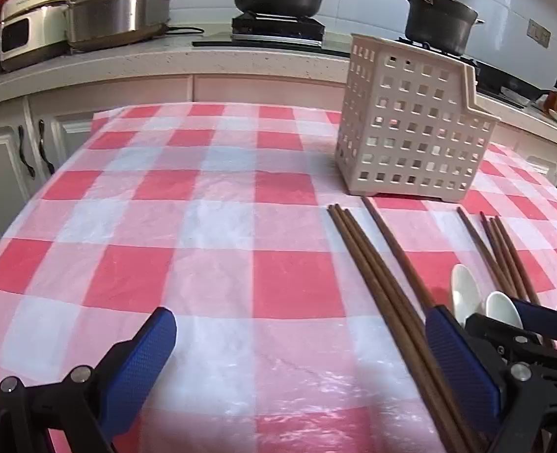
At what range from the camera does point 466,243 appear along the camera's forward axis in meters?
0.239

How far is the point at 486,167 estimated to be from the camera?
404mm

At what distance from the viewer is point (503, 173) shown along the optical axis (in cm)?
39.8

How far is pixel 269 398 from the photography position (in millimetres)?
133

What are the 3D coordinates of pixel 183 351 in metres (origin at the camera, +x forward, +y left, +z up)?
(0.149, 0.052, -0.067)

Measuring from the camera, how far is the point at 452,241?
241 millimetres

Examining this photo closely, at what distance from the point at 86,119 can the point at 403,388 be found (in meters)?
0.637

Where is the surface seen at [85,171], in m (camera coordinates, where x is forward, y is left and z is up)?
(0.288, 0.219, 0.061)

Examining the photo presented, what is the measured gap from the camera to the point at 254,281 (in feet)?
0.631

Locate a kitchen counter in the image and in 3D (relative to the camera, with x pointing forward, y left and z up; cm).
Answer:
(131, 64), at (41.4, 25.2, 26.9)

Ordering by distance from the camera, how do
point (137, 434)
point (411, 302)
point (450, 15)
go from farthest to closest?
point (450, 15), point (411, 302), point (137, 434)

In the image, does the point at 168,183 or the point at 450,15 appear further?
the point at 450,15

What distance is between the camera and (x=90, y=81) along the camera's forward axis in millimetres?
421

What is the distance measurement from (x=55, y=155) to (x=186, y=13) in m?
0.669

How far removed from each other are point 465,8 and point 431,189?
67.0 centimetres

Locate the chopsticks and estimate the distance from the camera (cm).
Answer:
[381,275], 19.8 cm

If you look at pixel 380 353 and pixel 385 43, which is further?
pixel 385 43

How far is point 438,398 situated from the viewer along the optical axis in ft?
0.414

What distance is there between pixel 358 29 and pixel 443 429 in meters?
1.136
